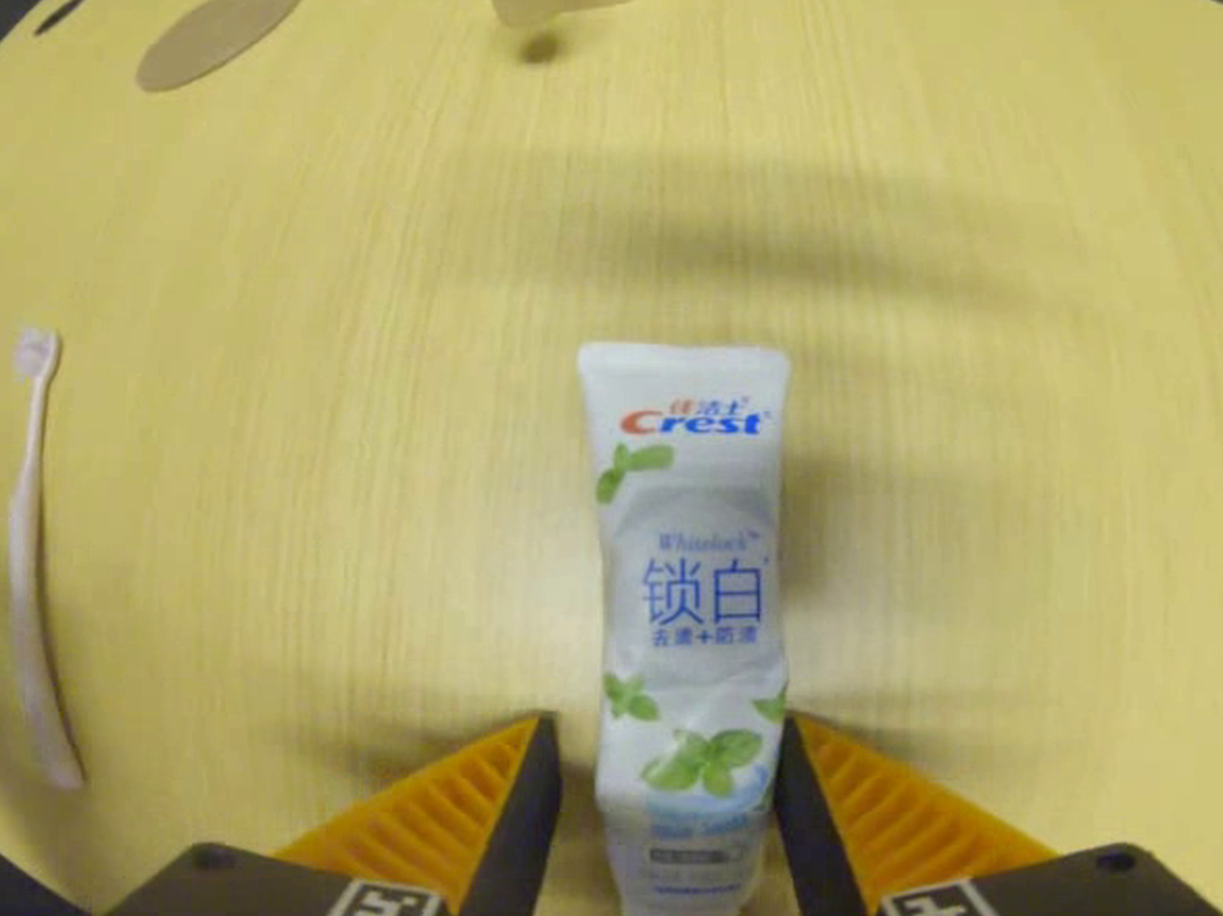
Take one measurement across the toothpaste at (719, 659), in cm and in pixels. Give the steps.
Physical span ≈ 3.2 cm
Edges: (604, 659), (783, 659)
Span in pixels = 783 - 604 = 179 px
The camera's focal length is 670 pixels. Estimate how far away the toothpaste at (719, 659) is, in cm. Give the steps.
Depth = focal length * physical span / span in pixels = 670 * 3.2 / 179 = 12.0 cm
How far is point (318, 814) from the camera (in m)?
0.130
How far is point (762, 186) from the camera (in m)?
0.166
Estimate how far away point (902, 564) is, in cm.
14.3
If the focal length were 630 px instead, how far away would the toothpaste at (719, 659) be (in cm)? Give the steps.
Depth = focal length * physical span / span in pixels = 630 * 3.2 / 179 = 11.3 cm
